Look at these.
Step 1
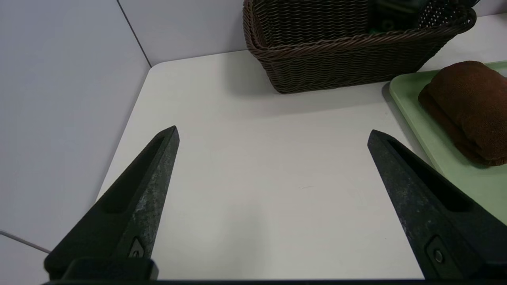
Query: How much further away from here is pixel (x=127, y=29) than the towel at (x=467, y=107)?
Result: approximately 18.4 cm
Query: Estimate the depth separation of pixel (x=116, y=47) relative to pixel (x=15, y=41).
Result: approximately 17.6 cm
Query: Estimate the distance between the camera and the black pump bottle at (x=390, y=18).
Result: approximately 45.4 cm
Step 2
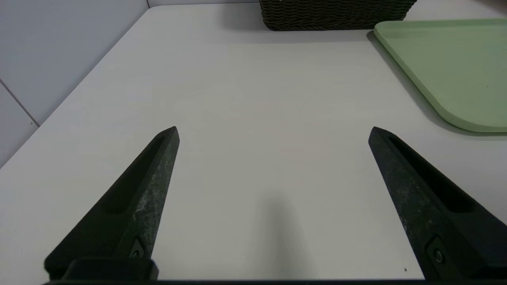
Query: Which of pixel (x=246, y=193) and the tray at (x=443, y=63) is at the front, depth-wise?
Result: pixel (x=246, y=193)
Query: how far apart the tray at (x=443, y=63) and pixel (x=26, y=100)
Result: approximately 50.2 cm
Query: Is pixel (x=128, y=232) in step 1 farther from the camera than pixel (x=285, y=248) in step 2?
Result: no
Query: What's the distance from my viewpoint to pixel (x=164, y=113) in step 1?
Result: approximately 43.7 cm
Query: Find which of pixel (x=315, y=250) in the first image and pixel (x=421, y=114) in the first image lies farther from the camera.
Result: pixel (x=421, y=114) in the first image
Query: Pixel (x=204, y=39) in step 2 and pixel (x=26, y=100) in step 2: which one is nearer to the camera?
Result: pixel (x=26, y=100) in step 2
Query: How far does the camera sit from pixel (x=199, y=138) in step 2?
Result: approximately 25.8 cm
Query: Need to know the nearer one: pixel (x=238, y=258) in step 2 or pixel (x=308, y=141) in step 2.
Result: pixel (x=238, y=258) in step 2
